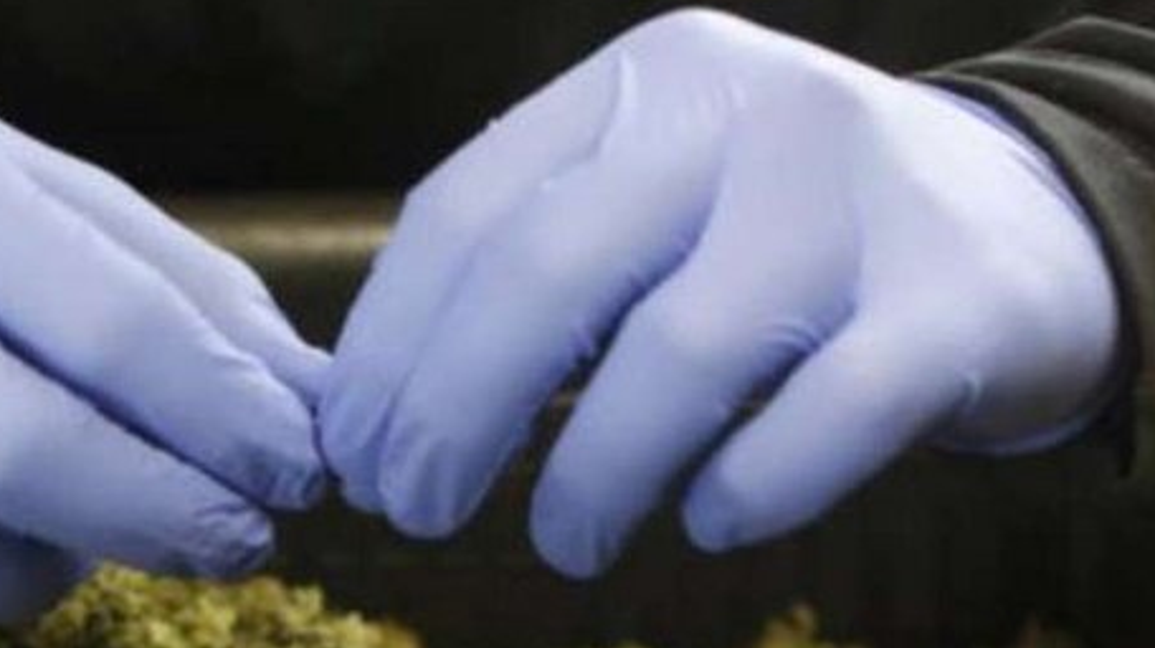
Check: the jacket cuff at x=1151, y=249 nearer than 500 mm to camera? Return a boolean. False
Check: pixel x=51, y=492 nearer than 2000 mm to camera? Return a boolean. True
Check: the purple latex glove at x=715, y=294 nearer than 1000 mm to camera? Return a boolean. True
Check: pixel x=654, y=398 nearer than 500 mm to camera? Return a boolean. False
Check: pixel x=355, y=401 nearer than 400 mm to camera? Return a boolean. False
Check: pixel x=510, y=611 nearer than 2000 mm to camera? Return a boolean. True
